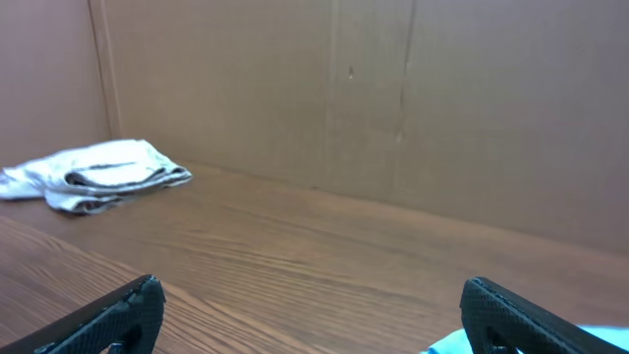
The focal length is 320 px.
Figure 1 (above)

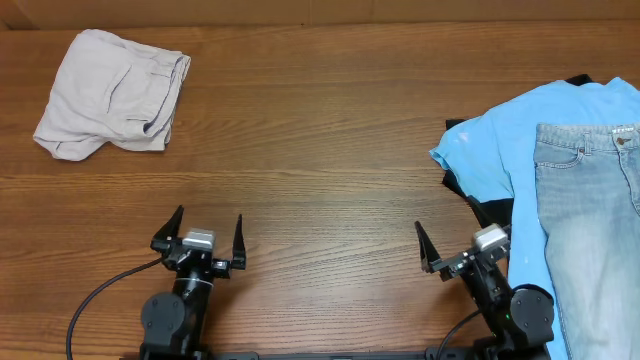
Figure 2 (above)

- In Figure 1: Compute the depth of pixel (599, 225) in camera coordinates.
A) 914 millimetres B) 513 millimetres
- B
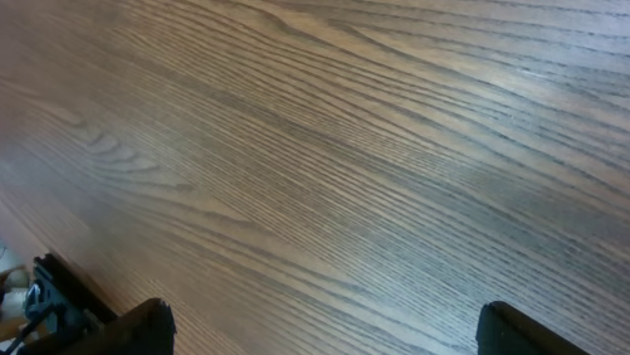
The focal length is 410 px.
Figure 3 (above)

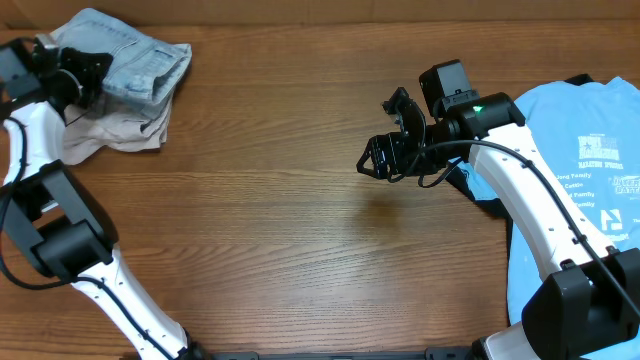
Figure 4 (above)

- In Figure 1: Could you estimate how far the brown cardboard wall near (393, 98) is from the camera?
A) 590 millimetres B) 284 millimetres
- A
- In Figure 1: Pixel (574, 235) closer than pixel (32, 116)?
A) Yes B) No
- A
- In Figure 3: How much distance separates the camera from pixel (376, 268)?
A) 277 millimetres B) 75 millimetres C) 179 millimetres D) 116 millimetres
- A
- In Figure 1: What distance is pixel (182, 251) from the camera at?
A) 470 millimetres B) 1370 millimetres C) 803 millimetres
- A
